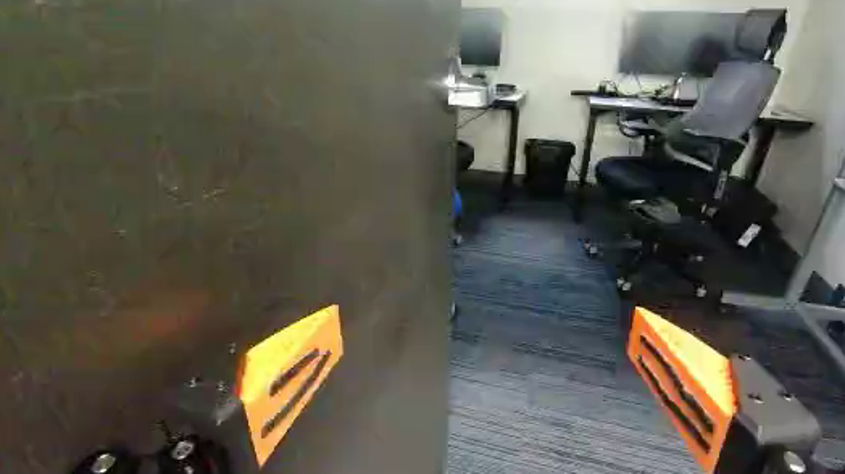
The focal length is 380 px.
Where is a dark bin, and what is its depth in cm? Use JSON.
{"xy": [549, 157], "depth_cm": 282.4}
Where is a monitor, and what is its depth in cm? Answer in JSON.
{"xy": [481, 23], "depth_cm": 265.9}
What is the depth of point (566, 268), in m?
2.037
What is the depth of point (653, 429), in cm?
120.0
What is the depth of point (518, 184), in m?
3.147
